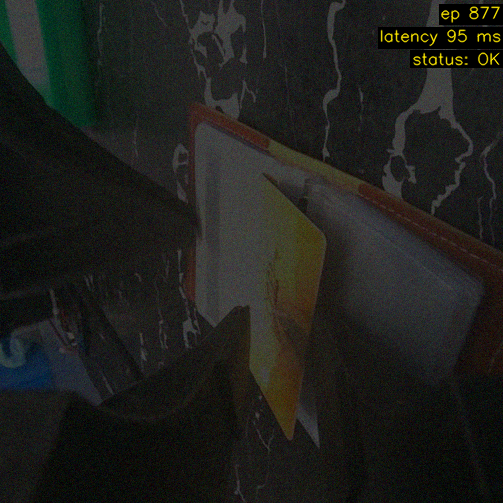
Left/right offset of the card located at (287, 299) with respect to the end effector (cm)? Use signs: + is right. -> 0.8
